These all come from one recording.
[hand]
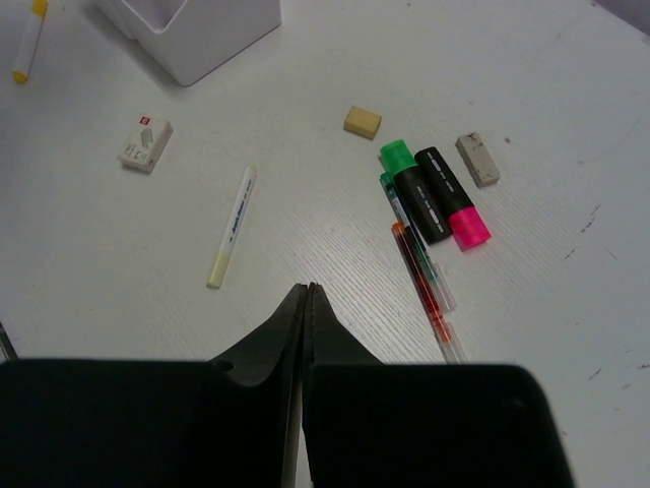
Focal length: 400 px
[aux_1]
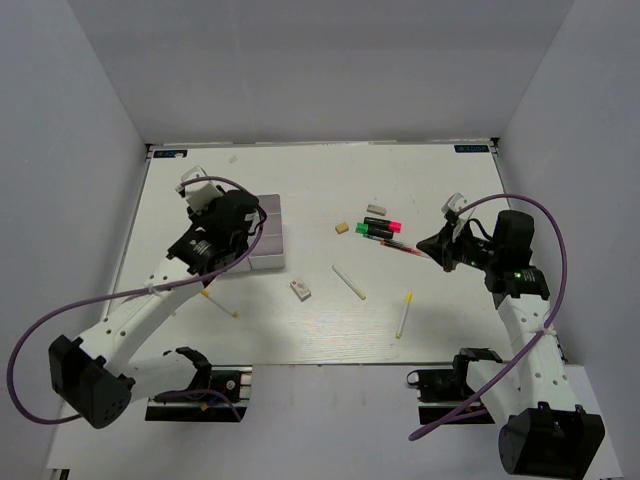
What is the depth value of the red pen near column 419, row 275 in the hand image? 0.35 meters
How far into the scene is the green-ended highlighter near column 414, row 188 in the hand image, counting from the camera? 0.37 meters
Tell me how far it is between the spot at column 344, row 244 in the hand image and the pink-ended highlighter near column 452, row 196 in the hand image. 0.11 meters
